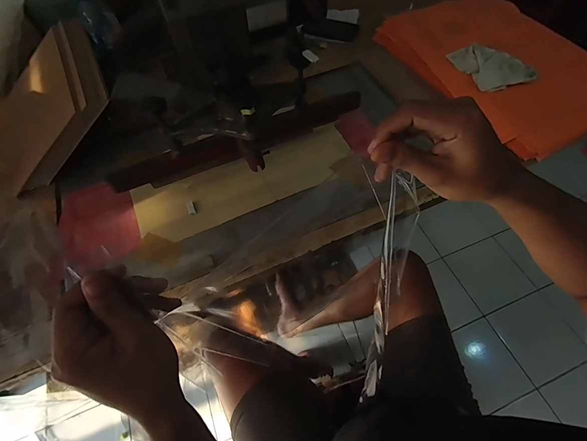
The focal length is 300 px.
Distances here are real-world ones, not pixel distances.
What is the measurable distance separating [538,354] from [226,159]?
1.437 m

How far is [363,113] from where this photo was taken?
2.291 ft

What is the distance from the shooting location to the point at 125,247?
0.537 m

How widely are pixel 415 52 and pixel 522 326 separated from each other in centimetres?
117.9

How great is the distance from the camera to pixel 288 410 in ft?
2.108

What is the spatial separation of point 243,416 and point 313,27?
0.989 metres

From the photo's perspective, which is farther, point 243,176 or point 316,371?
point 316,371

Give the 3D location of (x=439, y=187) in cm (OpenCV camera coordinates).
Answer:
(13.0, -2.9, 26.9)

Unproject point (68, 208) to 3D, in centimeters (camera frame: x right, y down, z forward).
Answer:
(-44.3, -2.3, 59.7)

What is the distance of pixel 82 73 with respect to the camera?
0.600 m

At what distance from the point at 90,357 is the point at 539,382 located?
1603 millimetres

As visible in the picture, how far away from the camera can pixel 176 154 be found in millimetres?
526

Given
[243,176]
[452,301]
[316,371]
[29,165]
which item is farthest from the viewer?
[452,301]

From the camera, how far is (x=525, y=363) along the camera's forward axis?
1251 millimetres

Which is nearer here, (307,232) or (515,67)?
(307,232)

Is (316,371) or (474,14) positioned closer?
(474,14)

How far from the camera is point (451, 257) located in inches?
56.73

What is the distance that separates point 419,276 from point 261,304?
834mm

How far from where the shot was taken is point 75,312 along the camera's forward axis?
8.94 inches

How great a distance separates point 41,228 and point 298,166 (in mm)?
503

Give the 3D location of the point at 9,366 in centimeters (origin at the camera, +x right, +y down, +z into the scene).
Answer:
(-42.6, 21.9, 45.5)

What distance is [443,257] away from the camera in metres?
1.471

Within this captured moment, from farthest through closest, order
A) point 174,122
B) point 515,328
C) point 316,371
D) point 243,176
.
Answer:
point 515,328 → point 316,371 → point 243,176 → point 174,122
